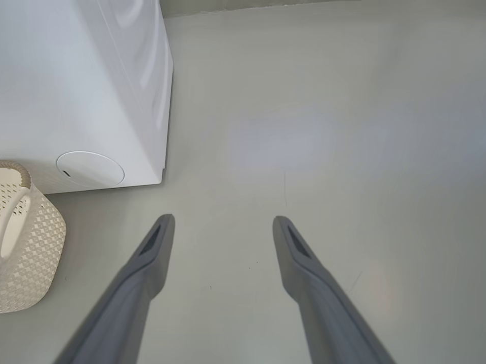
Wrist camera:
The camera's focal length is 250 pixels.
### Kindly provide the distance between the spot at (47, 145) and the basket at (44, 238). Answer in a sentence.
Between the spot at (47, 145) and the basket at (44, 238), the distance is 0.138 metres.

### Need depth of the basket at (44, 238) from the camera. Answer in a sentence.
Relative to the camera, the basket at (44, 238) sits at a depth of 0.335 metres.

### Depth estimate for the spot at (108, 134), please. Answer in a sentence.
The spot at (108, 134) sits 0.322 metres from the camera.

